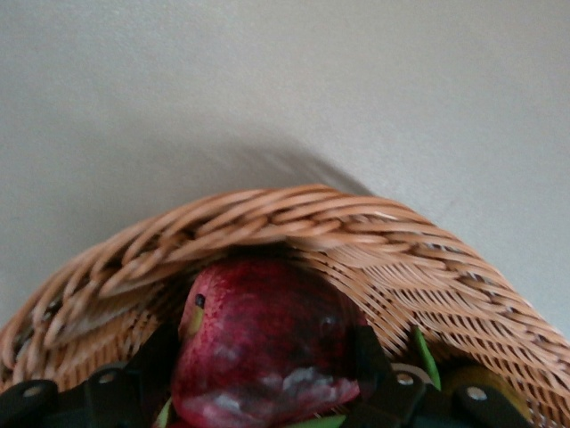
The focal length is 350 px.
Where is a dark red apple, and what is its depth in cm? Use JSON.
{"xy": [265, 360], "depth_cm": 12.3}
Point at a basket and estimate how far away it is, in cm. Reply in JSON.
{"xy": [406, 271], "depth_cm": 15.2}
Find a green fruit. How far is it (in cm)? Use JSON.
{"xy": [469, 374], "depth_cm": 19.8}
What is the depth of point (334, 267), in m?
0.18
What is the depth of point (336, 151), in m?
0.18
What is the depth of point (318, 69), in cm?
16.5
